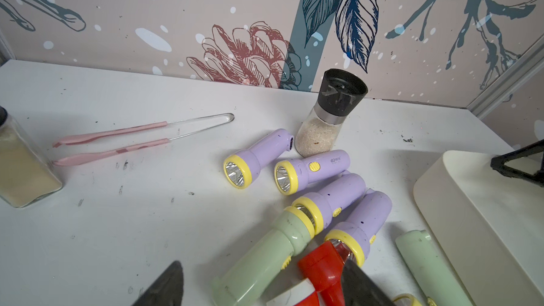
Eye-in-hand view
> How much should the end effector move right or left, up or down, and forward or back to get to the pale green flashlight at (264, 268)? Report lengths in inches. Round it.
right 0, down 4, forward 3
